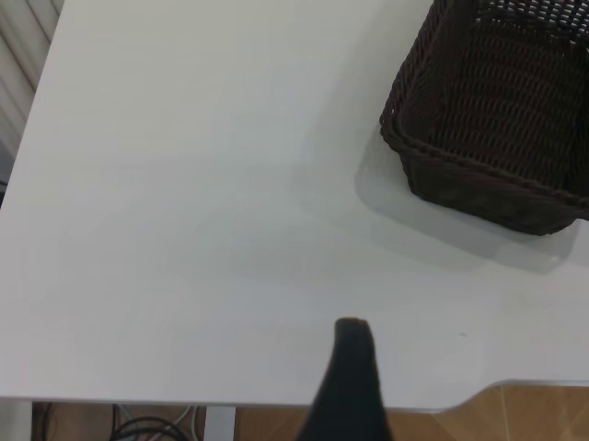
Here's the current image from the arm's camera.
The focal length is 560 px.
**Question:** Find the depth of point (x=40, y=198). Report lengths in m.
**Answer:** 0.537 m.

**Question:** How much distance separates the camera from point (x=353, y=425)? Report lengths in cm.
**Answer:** 8.4 cm.

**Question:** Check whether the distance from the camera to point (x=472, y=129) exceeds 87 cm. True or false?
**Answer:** False.

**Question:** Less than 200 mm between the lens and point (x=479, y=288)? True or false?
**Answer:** False.

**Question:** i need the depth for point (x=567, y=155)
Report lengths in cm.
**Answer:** 55.7 cm.

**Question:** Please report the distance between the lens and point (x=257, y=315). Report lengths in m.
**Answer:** 0.487 m.

